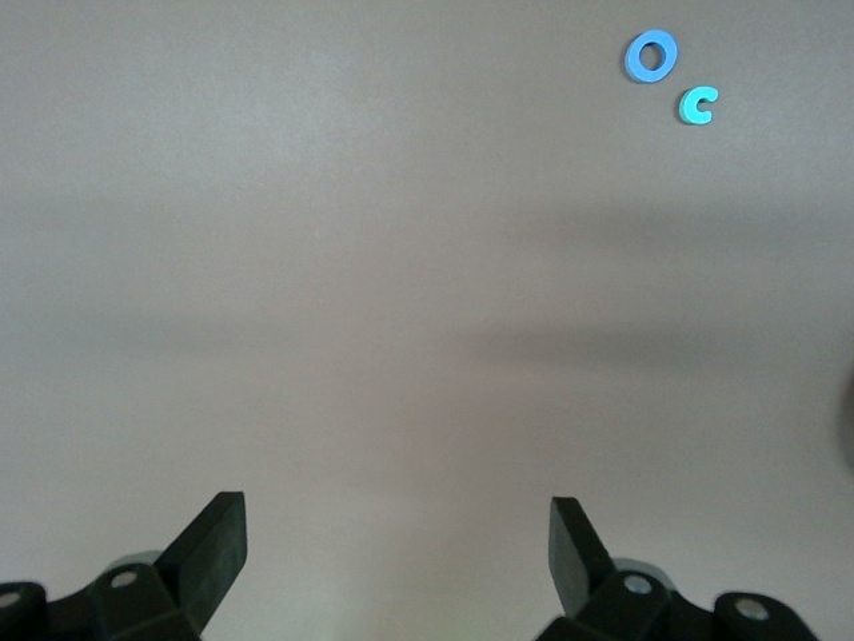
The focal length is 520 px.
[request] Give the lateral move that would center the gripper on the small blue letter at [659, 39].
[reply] 169 millimetres right
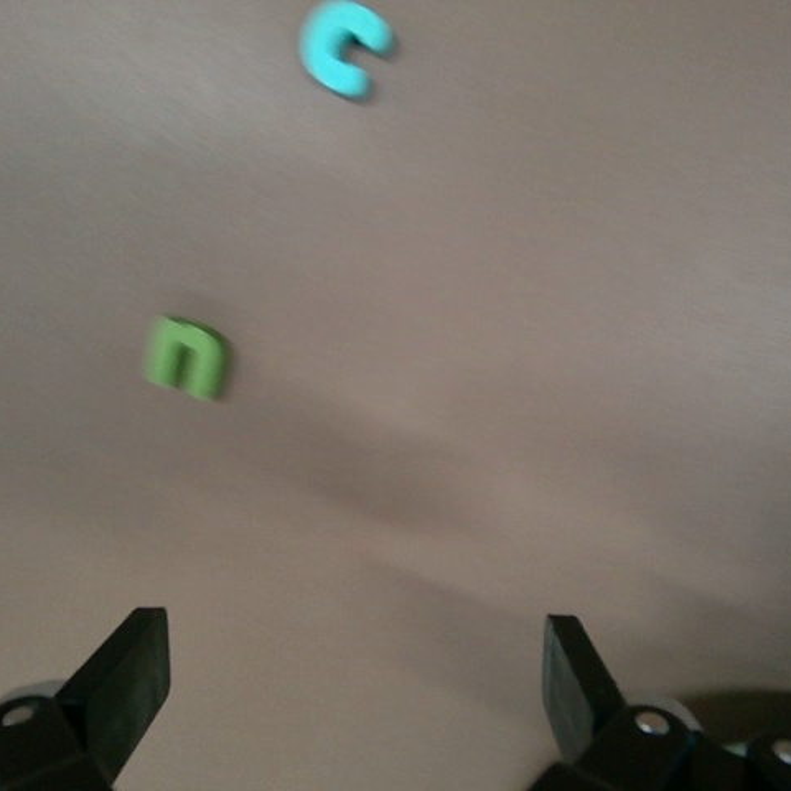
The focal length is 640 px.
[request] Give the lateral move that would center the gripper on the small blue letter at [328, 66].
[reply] 11 millimetres left
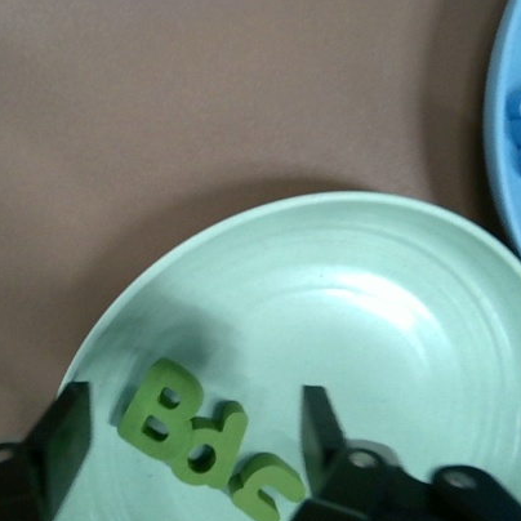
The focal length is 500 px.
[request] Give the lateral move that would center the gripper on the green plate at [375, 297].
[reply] 67 millimetres right
